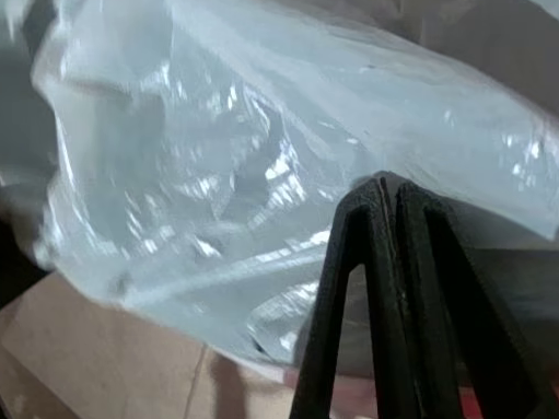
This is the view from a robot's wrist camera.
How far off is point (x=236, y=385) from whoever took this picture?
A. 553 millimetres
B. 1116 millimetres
A
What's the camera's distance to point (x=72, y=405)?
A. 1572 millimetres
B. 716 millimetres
B
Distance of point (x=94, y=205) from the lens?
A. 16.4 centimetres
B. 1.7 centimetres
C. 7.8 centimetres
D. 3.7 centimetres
A
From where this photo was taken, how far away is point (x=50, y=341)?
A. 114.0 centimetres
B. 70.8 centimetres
B
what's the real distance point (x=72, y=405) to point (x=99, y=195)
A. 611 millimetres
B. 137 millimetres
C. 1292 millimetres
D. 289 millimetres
A
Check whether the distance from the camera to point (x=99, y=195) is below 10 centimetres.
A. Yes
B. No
B
